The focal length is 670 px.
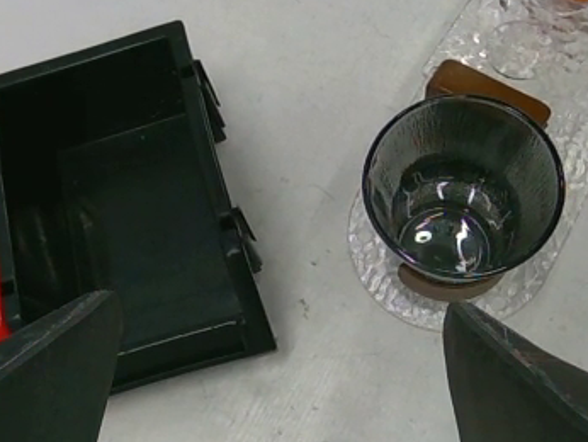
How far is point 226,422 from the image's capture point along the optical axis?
1.203ft

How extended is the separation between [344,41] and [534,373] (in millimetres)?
369

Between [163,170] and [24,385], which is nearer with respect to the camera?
[24,385]

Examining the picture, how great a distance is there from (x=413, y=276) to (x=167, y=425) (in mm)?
166

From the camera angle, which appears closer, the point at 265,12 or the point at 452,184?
the point at 452,184

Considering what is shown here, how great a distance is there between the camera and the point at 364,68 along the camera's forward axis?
1.413ft

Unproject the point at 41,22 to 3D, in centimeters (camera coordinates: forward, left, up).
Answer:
(47.6, 17.9, 14.0)

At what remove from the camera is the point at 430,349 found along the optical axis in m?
0.37

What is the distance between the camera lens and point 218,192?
0.33 metres

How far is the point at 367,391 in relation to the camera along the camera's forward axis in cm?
36.3

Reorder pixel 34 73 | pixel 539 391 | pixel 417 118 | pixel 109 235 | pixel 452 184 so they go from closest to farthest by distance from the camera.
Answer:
pixel 539 391 < pixel 417 118 < pixel 452 184 < pixel 34 73 < pixel 109 235

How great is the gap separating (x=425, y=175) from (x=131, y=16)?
254 mm

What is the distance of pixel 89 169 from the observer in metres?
0.43

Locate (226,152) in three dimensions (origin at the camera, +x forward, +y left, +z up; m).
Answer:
(0.423, 0.042, 0.043)

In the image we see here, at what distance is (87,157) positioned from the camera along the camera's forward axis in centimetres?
42.9

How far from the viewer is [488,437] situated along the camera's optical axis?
4.41 inches

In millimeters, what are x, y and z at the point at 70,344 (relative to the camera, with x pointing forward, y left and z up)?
(121, 41, -22)

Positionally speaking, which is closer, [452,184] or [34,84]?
[452,184]

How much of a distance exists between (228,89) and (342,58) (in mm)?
76

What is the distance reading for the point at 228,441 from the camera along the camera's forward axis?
0.36 metres

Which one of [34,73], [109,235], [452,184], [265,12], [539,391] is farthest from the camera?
[265,12]

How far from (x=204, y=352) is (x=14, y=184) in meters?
0.14

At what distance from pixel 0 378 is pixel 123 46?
0.30 meters
